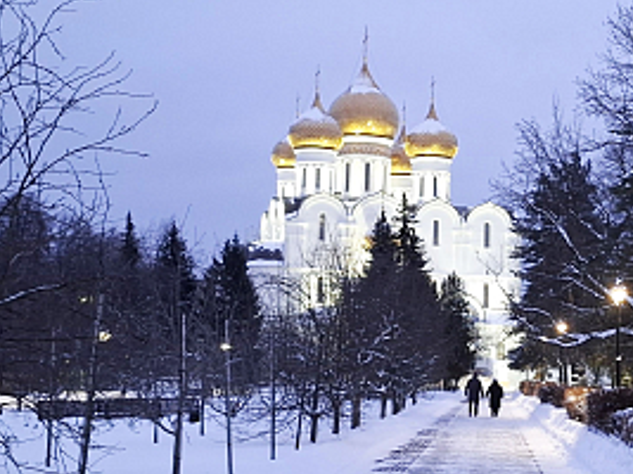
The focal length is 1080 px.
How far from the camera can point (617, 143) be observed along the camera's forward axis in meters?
32.2

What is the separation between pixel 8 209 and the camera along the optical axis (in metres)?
8.24

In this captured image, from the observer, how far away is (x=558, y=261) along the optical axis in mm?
35831

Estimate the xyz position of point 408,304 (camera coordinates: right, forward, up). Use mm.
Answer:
(3790, 43740, -2743)

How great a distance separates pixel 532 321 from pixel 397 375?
7.70 metres

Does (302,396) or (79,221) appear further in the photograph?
(302,396)

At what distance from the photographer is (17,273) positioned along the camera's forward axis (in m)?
8.71

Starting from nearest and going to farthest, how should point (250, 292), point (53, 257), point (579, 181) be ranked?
1. point (53, 257)
2. point (579, 181)
3. point (250, 292)

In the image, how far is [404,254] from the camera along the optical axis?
207ft

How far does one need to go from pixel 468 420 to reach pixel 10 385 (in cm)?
3249

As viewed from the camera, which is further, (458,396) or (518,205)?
(458,396)

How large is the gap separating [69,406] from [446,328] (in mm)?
44898

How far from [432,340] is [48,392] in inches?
1323

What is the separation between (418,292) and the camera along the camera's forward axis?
2027 inches

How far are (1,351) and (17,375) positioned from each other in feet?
1.30

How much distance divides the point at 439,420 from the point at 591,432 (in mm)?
15917

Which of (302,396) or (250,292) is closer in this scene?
(302,396)

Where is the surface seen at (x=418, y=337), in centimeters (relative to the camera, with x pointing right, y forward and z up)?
(396, 4147, -388)

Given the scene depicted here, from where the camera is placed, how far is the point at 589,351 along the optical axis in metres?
35.4

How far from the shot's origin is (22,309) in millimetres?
9292

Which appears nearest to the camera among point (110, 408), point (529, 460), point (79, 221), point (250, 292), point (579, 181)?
point (79, 221)

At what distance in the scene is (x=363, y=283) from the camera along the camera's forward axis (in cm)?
3698

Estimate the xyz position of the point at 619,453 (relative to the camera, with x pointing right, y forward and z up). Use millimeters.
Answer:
(5507, 19031, -3951)
